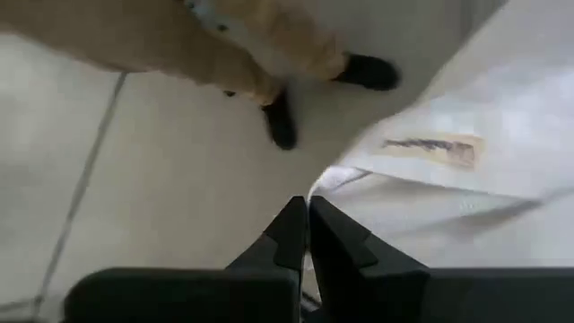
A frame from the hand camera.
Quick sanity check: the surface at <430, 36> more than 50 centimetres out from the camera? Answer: Yes.
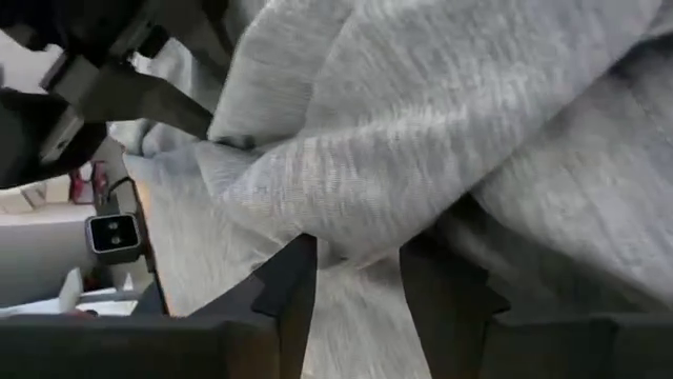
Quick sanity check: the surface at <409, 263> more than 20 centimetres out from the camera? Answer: No.
